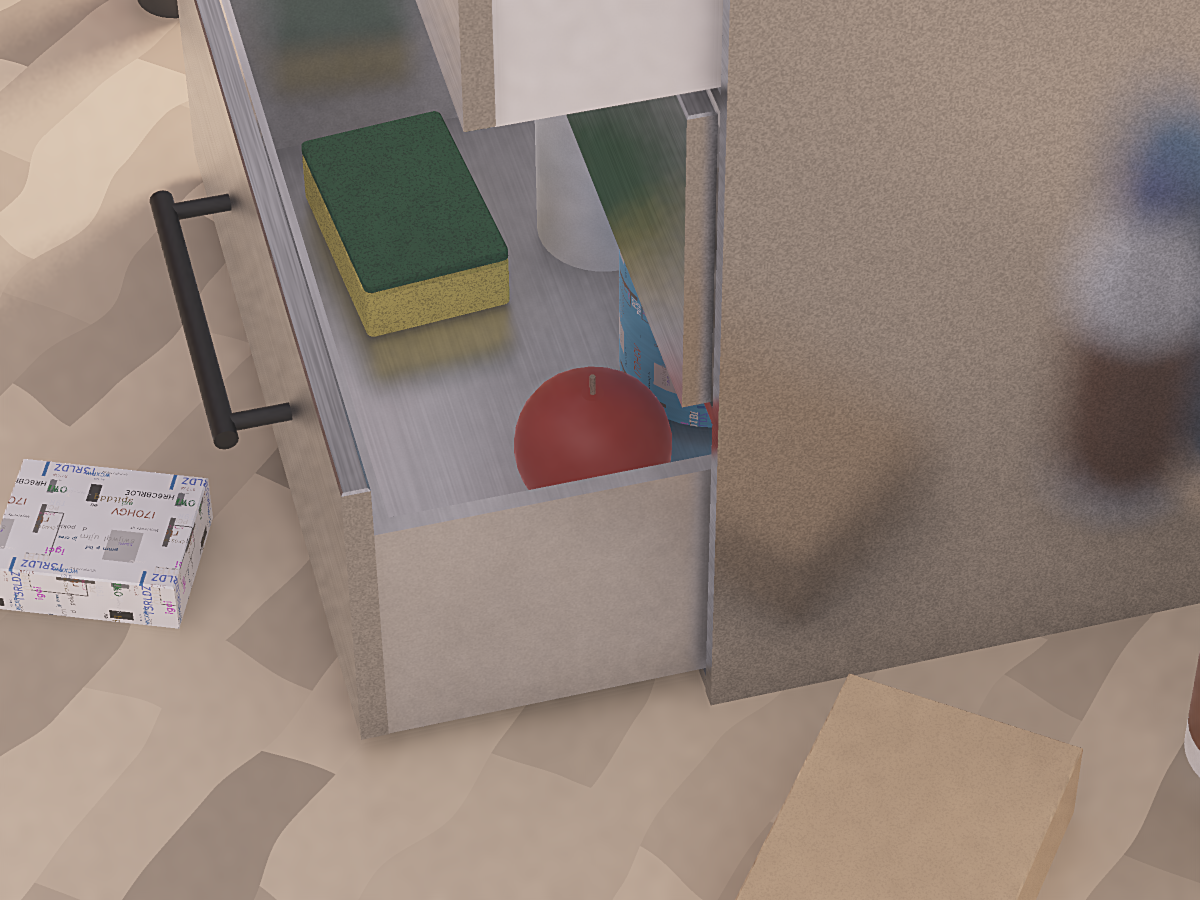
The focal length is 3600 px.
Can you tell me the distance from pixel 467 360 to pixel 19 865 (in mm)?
337

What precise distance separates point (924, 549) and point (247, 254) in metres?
0.336

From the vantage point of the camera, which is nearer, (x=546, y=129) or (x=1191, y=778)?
(x=1191, y=778)

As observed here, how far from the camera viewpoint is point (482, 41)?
1.270m

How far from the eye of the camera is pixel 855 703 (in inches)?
58.78

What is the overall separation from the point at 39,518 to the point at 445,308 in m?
0.225

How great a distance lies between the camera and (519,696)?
5.033ft

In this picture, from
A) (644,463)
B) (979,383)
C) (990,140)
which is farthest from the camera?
(644,463)

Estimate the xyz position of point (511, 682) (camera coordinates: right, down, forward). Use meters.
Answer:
(-0.038, 0.099, 1.526)

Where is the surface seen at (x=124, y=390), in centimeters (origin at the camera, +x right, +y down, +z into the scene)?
(-22.3, -2.8, 168.4)

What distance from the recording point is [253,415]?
5.075ft

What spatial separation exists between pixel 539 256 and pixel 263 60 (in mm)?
165

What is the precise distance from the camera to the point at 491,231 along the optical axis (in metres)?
1.691

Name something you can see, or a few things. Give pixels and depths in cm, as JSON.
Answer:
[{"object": "box", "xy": [102, 542], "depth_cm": 158.0}]

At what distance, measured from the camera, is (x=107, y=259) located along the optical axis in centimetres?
174.6

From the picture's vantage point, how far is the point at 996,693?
1.553 metres

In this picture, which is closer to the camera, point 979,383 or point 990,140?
point 990,140

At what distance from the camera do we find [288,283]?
1499 millimetres
